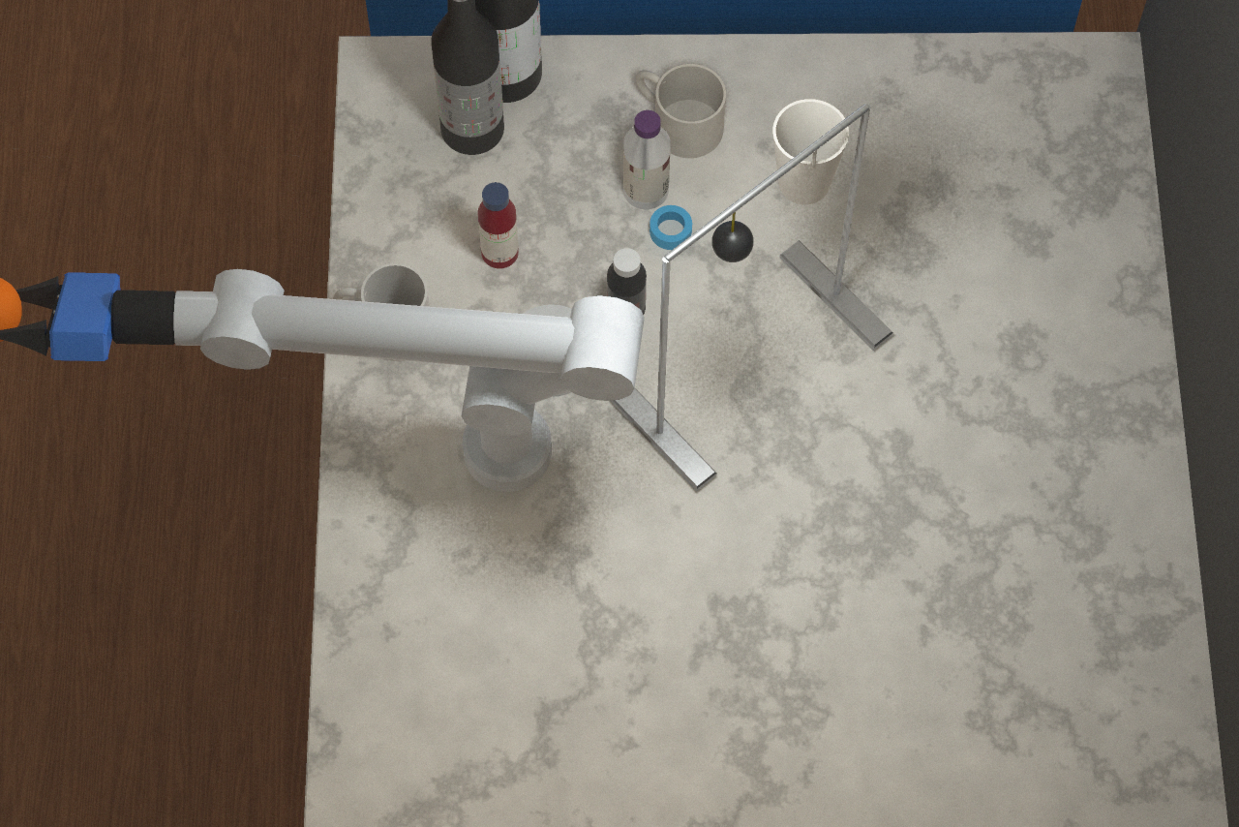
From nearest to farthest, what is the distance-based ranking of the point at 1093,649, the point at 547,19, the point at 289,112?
1. the point at 1093,649
2. the point at 547,19
3. the point at 289,112

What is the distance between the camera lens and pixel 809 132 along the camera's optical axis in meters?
2.767

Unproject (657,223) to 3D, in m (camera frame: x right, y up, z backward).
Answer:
(0.045, 0.222, -3.076)

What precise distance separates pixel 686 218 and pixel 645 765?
2.164 feet

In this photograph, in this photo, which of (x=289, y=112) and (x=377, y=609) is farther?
(x=289, y=112)

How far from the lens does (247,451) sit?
12.684 feet

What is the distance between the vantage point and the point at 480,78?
2.990 meters

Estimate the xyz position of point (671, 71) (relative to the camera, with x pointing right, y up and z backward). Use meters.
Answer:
(0.061, 0.401, -3.091)

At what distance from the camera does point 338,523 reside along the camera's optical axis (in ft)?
9.599

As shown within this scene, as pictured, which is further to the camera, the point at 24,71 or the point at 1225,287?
the point at 24,71

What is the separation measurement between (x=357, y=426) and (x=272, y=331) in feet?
0.740

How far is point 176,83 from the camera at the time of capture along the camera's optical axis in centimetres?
413.9

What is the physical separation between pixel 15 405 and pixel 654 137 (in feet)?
4.393

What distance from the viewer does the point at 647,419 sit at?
2.968 metres

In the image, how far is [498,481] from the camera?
2915mm

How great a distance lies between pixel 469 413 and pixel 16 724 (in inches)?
47.62

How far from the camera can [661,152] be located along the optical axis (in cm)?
300.2
